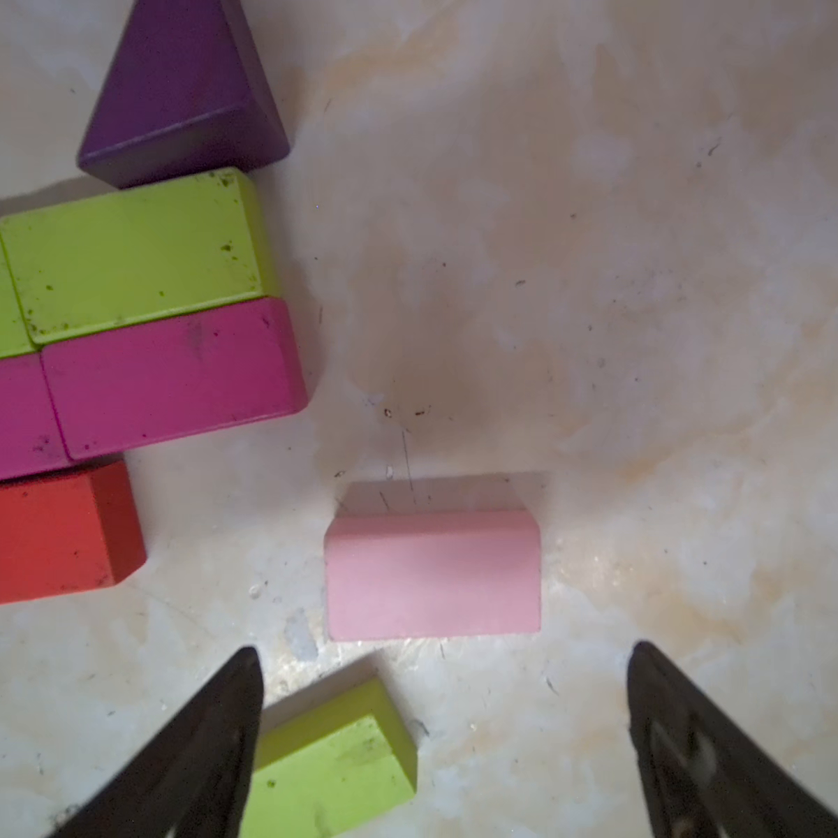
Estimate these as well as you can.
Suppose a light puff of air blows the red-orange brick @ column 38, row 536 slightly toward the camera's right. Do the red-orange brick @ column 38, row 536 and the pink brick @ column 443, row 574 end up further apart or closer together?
closer together
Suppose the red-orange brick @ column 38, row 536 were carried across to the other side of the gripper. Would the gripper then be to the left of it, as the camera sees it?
yes
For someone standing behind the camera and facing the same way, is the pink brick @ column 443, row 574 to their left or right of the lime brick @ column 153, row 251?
right
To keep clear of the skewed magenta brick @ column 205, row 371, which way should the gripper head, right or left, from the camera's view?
right
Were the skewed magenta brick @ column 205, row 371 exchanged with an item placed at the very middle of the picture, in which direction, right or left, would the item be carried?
left
